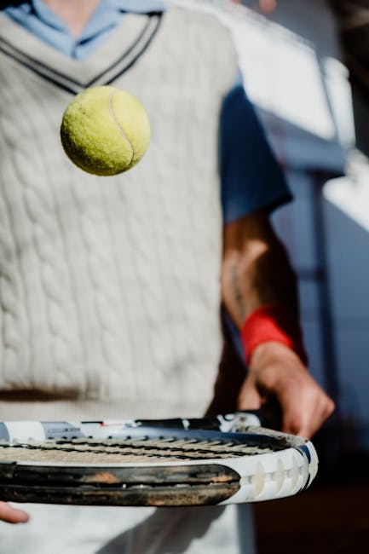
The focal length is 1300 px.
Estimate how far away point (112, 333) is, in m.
1.30
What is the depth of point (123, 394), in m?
1.28
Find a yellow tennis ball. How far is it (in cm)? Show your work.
Location: (105, 130)
Endpoints: (62, 119), (148, 142)
Size in pixels = √((148 - 62)² + (142 - 119)²) = 89 px
True size ≈ 7.5 cm
Depth = focal length · true size / size in pixels = 1300 · 7.5 / 89 = 109.6 cm
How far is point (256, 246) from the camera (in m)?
1.37
